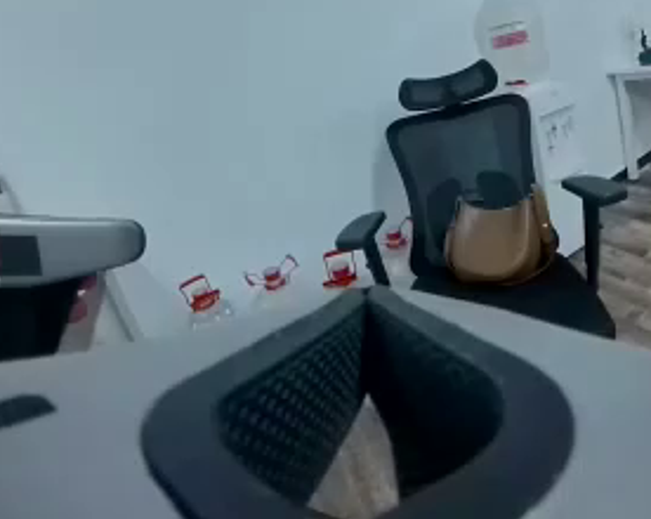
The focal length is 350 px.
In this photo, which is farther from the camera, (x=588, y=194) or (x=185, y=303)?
(x=185, y=303)

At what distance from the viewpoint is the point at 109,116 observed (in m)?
1.137

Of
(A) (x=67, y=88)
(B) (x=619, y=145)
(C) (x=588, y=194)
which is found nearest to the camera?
(C) (x=588, y=194)

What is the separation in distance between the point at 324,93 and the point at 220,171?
1.654 feet

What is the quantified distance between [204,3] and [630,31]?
264.0cm

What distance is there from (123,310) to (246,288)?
0.487 m

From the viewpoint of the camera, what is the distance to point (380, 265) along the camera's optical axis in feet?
3.223

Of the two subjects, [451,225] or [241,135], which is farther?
[241,135]

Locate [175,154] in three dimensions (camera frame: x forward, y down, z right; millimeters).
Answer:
(1241, -354, -559)

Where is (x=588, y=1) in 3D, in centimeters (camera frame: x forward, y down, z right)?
(138.2, -140.1, 159.1)

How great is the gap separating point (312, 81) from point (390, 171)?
50.8cm

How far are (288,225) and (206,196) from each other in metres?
0.339

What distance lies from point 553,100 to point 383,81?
0.766 meters

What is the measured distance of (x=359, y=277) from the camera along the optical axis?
4.126 ft

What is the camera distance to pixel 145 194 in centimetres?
126.9

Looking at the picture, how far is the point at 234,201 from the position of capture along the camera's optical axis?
135.9 cm

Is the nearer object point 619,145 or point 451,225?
point 451,225

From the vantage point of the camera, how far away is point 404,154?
1.244 m

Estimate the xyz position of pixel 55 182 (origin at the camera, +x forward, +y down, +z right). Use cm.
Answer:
(118.3, -20.7, -101.5)

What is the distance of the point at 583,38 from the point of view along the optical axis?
1467 mm

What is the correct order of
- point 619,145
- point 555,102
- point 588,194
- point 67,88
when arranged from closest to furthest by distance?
point 588,194
point 67,88
point 555,102
point 619,145

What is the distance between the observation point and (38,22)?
0.934 meters

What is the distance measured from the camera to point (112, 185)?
1233 mm
